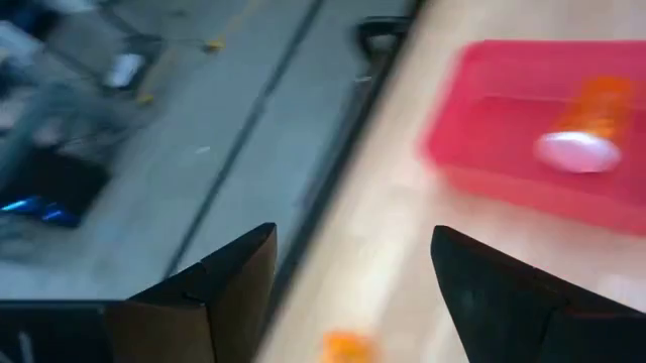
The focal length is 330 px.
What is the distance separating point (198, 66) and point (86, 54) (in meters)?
1.065

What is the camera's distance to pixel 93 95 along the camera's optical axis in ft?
8.180

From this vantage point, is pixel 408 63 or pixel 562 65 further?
pixel 408 63

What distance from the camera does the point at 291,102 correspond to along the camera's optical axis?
1.749m

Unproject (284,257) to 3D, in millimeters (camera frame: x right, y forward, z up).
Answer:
(-45, 356, -79)

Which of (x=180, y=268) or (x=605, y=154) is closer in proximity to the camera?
(x=605, y=154)

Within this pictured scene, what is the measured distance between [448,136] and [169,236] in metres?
1.827

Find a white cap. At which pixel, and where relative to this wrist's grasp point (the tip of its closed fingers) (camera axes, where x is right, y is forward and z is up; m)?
(578, 152), offset (0.190, 0.146, 0.044)

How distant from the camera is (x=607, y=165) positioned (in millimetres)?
262

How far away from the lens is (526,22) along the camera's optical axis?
353 millimetres

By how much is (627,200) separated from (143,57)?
126.49 inches

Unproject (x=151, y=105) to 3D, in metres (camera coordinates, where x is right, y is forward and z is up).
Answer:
(-1.333, 2.486, 0.609)

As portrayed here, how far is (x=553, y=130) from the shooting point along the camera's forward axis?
0.294 metres

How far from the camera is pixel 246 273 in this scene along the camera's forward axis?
0.261 feet

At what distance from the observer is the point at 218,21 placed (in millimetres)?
2510

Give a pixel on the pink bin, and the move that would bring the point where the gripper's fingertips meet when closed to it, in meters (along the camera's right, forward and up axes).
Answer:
(485, 160), offset (0.143, 0.204, 0.042)

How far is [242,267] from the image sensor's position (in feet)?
0.250

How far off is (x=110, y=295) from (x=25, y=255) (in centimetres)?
125.8

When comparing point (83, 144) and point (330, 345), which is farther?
point (83, 144)
